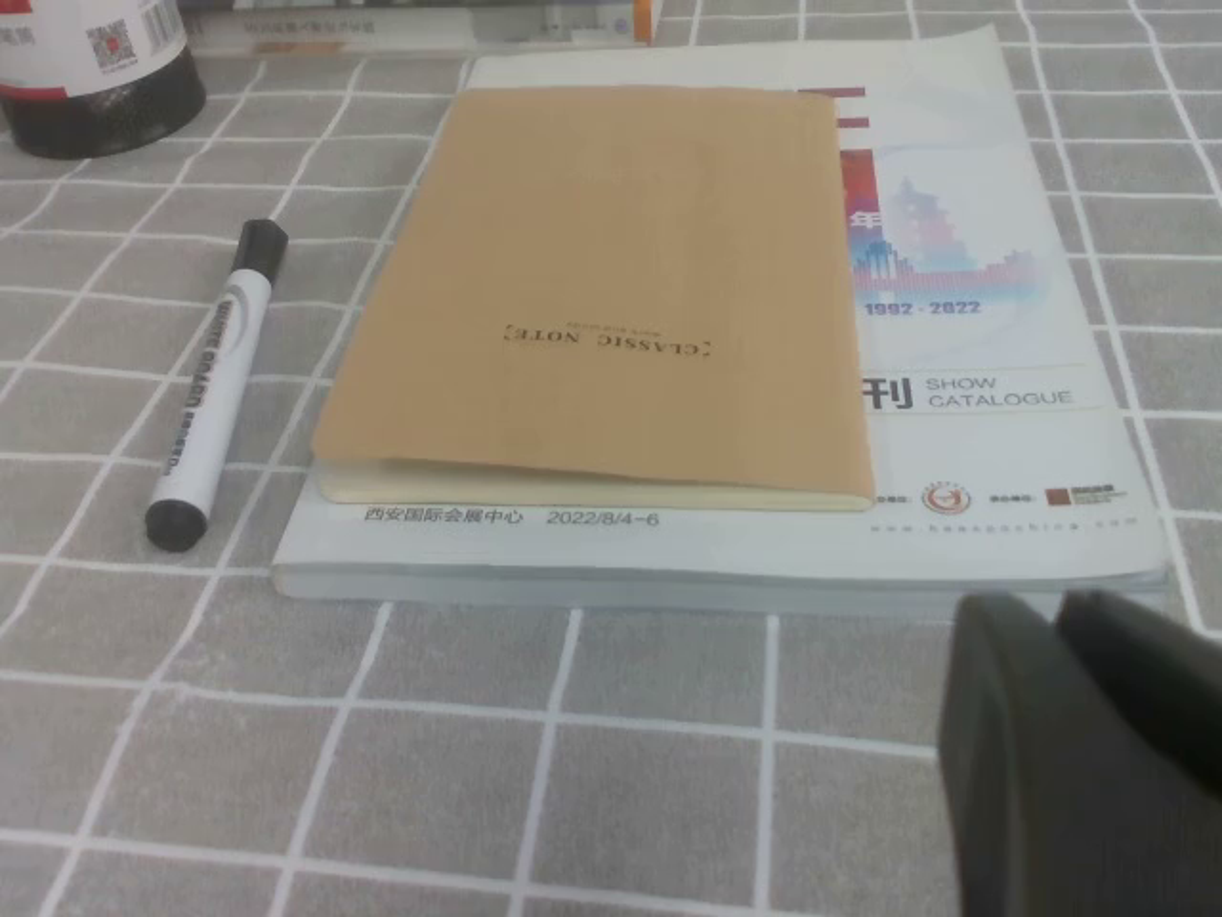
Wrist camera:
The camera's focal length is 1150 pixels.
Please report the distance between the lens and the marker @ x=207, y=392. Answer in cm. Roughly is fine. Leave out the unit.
34
